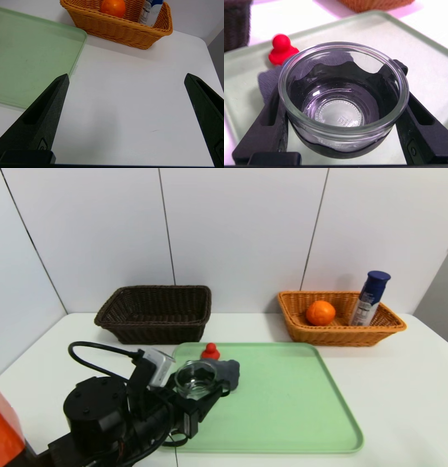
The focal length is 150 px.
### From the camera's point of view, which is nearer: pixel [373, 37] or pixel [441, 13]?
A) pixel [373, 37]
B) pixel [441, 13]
A

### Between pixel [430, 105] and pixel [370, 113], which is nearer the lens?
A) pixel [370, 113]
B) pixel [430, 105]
A

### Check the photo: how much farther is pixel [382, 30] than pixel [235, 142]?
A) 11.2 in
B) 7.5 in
B

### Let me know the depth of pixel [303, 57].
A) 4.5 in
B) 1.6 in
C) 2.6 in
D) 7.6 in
A

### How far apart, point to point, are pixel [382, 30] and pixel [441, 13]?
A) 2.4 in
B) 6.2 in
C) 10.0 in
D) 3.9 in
C

